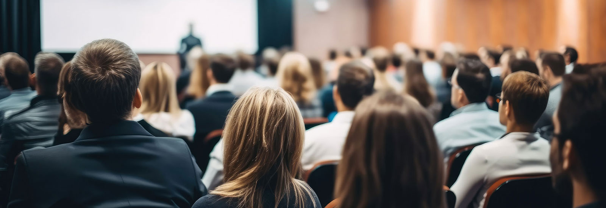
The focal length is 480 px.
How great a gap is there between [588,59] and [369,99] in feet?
20.2

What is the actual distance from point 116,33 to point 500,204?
8834 mm

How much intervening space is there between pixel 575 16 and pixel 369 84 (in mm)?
4736

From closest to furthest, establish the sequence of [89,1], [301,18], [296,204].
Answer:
[296,204], [89,1], [301,18]

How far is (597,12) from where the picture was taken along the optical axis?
5820 mm

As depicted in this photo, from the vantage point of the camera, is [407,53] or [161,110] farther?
[407,53]

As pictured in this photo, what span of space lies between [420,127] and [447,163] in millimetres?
1626

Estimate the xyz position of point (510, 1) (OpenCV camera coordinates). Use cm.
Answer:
(325, -161, 755)

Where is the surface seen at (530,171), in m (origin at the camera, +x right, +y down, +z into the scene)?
(0.86, 0.25, 1.83)

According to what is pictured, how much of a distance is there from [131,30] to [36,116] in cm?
762

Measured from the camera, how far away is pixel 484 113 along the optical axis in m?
2.60

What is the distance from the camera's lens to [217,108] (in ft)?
11.9

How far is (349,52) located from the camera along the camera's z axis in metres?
7.66

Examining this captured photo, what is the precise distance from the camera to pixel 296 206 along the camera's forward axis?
48.4 inches

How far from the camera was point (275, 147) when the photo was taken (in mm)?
1226

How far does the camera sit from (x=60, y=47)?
8727mm

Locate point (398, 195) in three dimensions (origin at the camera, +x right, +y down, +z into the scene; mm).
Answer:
(185, 177, 936)

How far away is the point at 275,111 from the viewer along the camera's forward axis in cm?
121

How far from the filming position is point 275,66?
5.57 m

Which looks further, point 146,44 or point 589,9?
point 146,44

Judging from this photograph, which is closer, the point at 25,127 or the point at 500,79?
the point at 25,127

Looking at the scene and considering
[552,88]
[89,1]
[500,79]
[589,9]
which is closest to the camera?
[552,88]

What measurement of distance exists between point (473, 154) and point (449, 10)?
25.7 feet
